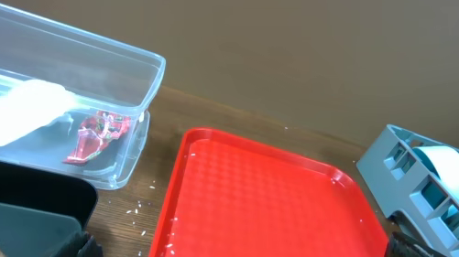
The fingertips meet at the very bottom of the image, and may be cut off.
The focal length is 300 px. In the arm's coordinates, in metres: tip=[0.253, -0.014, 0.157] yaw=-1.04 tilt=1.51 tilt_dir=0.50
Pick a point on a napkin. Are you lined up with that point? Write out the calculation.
Napkin: pixel (9, 112)
Where the gripper would land if it went straight down: below the image
Error right in the image ~ -0.204 m
Error up in the image ~ 0.206 m
Image right, in the arm's axes = (cos(yaw), sin(yaw)) = (cos(-1.04), sin(-1.04)) = (0.506, -0.862)
Image up, in the arm's axes = (-sin(yaw), cos(yaw)) = (0.862, 0.506)
Move = error right * image right + error up * image up = -0.204 * (0.506, -0.862) + 0.206 * (0.862, 0.506) = (0.074, 0.280) m
New position = tip + move = (0.253, -0.014) + (0.074, 0.280) = (0.327, 0.266) m
Length of the move = sqrt(0.074**2 + 0.280**2) = 0.290 m
Lined up (within 0.02 m)? 0.290 >= 0.02, so no
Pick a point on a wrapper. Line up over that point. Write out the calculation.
Wrapper: pixel (96, 134)
Where the gripper would land if it went straight down: below the image
Error right in the image ~ -0.122 m
Error up in the image ~ 0.219 m
Image right, in the arm's axes = (cos(yaw), sin(yaw)) = (cos(-1.04), sin(-1.04)) = (0.506, -0.862)
Image up, in the arm's axes = (-sin(yaw), cos(yaw)) = (0.862, 0.506)
Move = error right * image right + error up * image up = -0.122 * (0.506, -0.862) + 0.219 * (0.862, 0.506) = (0.127, 0.216) m
New position = tip + move = (0.253, -0.014) + (0.127, 0.216) = (0.380, 0.202) m
Length of the move = sqrt(0.127**2 + 0.216**2) = 0.251 m
Already lined up (within 0.02 m)? 0.251 >= 0.02, so no
